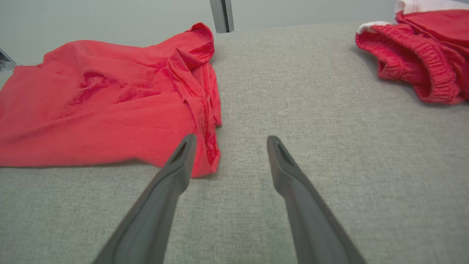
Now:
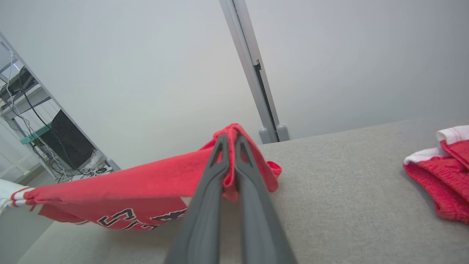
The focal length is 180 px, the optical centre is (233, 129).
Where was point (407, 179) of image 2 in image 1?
[355, 52]
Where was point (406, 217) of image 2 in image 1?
[349, 79]
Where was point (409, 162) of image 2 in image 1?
[363, 28]
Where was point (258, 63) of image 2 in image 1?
out of view
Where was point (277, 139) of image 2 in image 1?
hidden
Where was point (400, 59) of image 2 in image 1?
out of view
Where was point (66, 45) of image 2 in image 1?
out of view
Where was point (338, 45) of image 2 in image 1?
out of view
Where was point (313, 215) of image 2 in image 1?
[253, 78]
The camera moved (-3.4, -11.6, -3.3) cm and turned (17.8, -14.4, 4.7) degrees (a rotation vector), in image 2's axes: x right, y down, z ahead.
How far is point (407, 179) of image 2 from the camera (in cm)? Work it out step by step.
Match in image 1: (355, 52)
Lens distortion: too large to triangulate
Estimated depth ≈ 23.9 cm
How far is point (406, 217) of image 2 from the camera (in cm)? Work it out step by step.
Match in image 1: (349, 79)
Lens distortion: too large to triangulate
Estimated depth ≈ 20.2 cm
